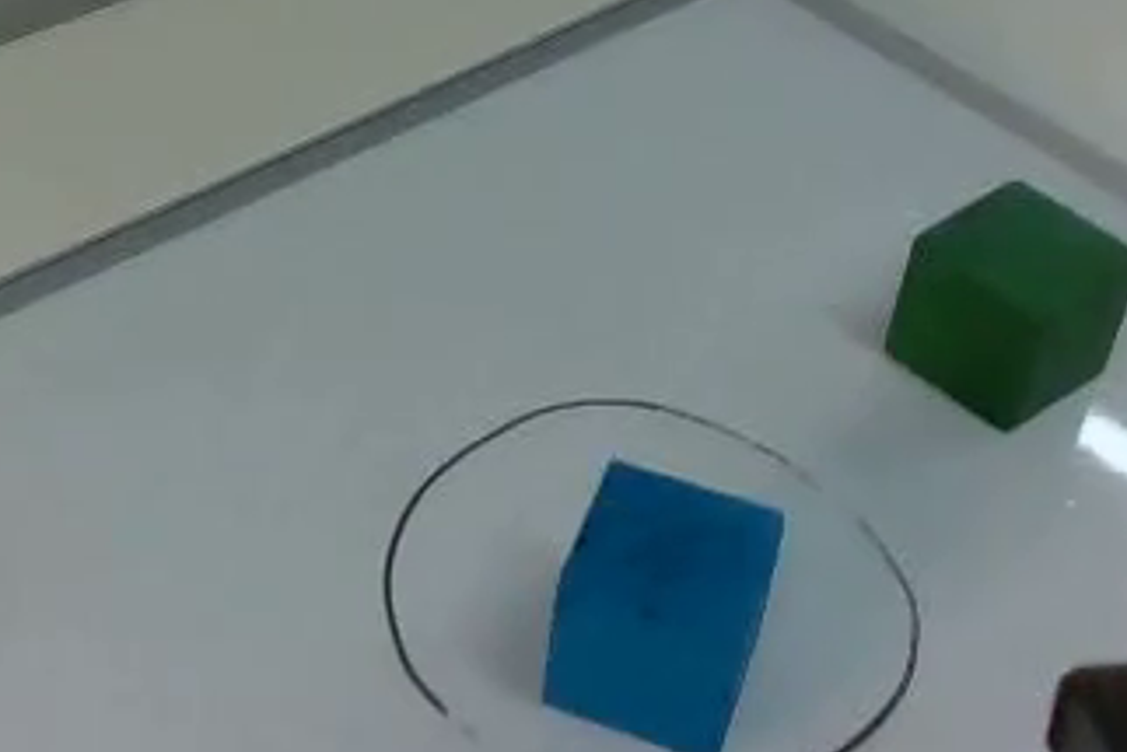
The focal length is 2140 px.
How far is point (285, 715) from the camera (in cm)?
56.6
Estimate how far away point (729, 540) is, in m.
0.548
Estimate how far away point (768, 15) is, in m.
0.831
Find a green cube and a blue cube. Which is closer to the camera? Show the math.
Green cube: at (1009, 302), depth ~ 63.2 cm
Blue cube: at (659, 606), depth ~ 53.7 cm
Compare the depths: 53.7 < 63.2
Closer: blue cube
